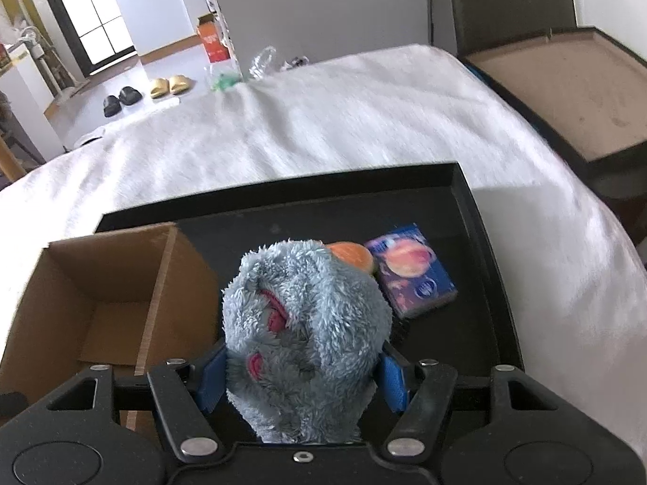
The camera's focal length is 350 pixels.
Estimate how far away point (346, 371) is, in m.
0.109
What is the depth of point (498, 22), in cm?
48.8
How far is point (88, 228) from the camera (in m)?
0.411
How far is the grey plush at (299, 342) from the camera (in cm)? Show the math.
Real span ≈ 5.5 cm
Edge pixels: (225, 342), (386, 342)
Span in pixels = 386 − 225 = 161 px
Distance from the camera = focal length × real span / span in pixels = 350 × 5.5 / 161 = 12.0 cm
